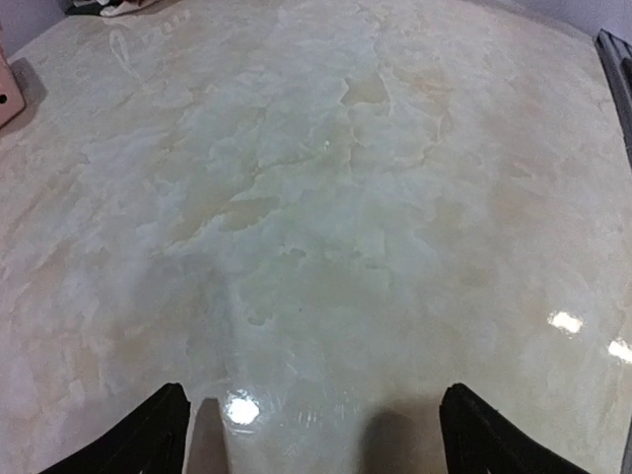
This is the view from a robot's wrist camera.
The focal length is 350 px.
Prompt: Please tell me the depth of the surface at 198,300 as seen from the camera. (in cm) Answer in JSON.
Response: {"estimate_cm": 12.9}

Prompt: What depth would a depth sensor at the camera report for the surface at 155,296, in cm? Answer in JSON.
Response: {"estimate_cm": 13.0}

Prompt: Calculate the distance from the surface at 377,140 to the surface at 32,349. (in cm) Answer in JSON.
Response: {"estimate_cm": 19.9}

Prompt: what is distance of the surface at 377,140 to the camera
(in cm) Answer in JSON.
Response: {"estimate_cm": 17.5}

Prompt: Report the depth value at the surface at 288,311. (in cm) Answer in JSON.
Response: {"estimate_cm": 12.7}

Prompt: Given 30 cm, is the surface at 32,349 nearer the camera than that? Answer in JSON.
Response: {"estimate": true}

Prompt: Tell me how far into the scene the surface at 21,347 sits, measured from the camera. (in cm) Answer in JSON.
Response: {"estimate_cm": 11.4}

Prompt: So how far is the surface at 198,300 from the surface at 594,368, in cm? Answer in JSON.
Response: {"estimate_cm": 16.9}

